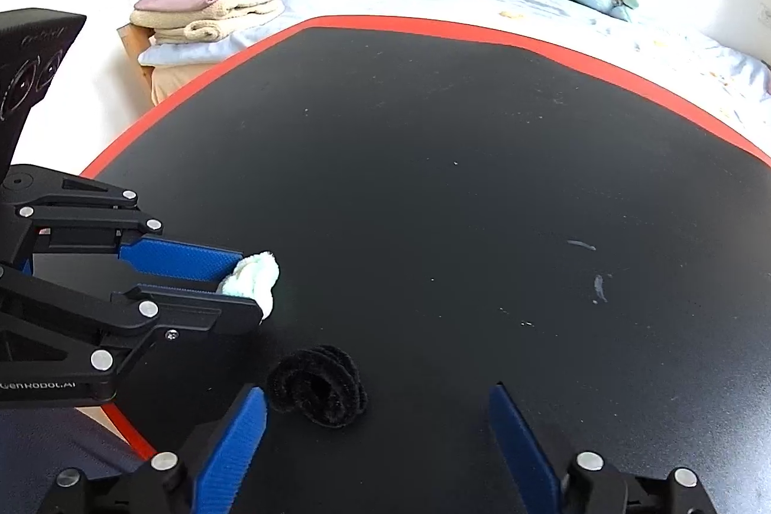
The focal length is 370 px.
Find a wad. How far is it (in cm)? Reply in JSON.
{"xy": [252, 281], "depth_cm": 14.1}
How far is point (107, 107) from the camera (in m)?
0.977
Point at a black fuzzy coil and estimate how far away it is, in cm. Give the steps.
Position in the image: (319, 386)
Edges: (305, 349), (326, 427)
Apparent size = √((326 - 305)² + (427 - 349)²) = 81 px
Real size ≈ 2.9 cm
Distance = focal length × real size / apparent size = 370 × 2.9 / 81 = 13.2 cm
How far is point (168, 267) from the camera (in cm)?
13.8
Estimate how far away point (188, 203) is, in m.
0.202
